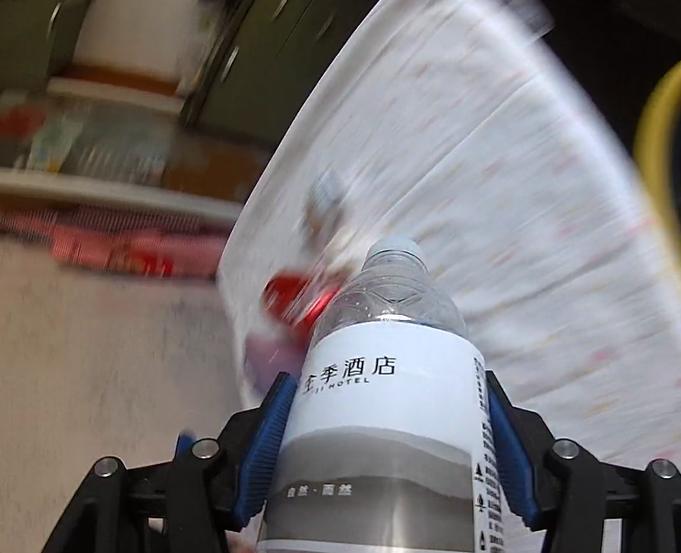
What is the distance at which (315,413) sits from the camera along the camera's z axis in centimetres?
9.2

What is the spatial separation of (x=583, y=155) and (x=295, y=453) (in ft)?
0.733

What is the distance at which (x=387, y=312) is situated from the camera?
0.112 m

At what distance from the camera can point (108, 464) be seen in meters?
0.068

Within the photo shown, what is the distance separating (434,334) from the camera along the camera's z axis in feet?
0.336

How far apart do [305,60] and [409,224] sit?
4.691ft

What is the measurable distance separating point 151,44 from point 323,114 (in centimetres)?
177.4

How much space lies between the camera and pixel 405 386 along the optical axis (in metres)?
0.088

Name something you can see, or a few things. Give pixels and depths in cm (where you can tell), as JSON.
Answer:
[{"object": "clear plastic water bottle", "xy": [389, 434]}, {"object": "yellow-rimmed bin", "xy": [674, 189], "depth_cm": 16.9}]

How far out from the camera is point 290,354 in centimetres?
33.0

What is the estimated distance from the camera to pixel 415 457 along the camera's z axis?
0.073 meters

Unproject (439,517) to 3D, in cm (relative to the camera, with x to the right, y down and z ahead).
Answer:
(2.0, 5.2, 6.3)

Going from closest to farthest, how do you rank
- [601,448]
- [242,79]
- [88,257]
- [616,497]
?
[616,497], [601,448], [88,257], [242,79]

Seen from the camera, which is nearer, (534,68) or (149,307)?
(534,68)

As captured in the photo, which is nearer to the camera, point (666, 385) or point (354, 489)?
point (354, 489)

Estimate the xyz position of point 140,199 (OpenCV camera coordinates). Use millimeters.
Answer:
(-670, -257, 1039)

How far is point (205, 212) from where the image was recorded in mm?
1184
